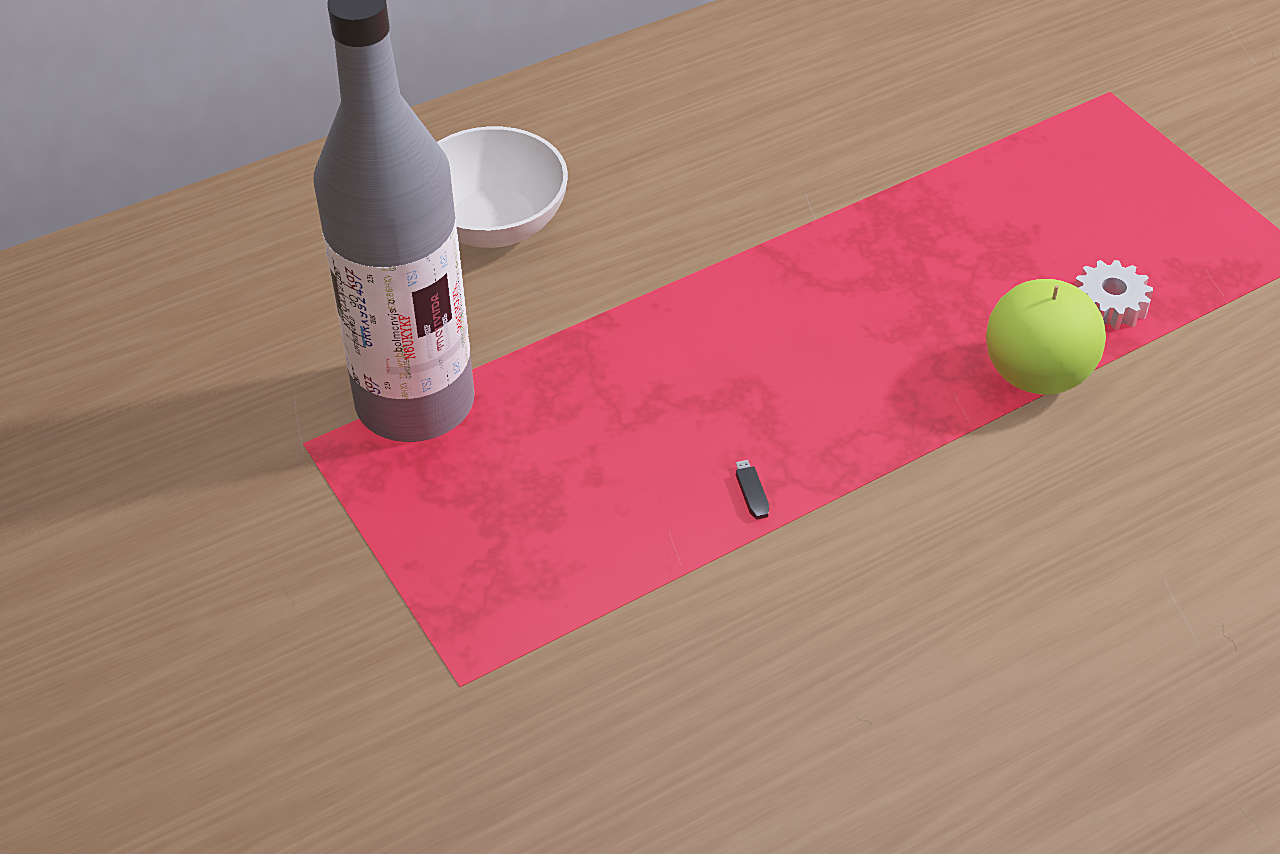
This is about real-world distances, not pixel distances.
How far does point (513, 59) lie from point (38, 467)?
63.1 centimetres

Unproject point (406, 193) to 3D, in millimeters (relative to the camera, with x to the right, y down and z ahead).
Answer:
(-127, -127, 1006)

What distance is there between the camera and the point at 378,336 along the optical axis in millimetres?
1078

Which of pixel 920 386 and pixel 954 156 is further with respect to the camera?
pixel 954 156

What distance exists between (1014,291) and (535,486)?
32.0 centimetres

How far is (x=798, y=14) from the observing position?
143.3cm

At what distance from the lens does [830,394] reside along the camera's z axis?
46.14 inches

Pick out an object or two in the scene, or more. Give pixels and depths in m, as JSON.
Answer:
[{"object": "bowl", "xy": [503, 184], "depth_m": 1.296}, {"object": "bottle", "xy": [391, 242], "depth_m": 1.022}]

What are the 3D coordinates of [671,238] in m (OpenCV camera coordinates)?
(0.022, -0.129, 1.268)

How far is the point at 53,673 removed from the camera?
1.04 m

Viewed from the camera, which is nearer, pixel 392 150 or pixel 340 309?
pixel 392 150

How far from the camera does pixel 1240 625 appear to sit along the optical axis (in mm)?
1055

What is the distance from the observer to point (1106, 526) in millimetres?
1102

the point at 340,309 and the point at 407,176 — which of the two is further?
the point at 340,309

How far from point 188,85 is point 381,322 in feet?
1.57

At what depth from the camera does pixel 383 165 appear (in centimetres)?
99.5

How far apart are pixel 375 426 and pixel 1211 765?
0.53 m

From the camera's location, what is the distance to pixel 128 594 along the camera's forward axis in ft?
3.52
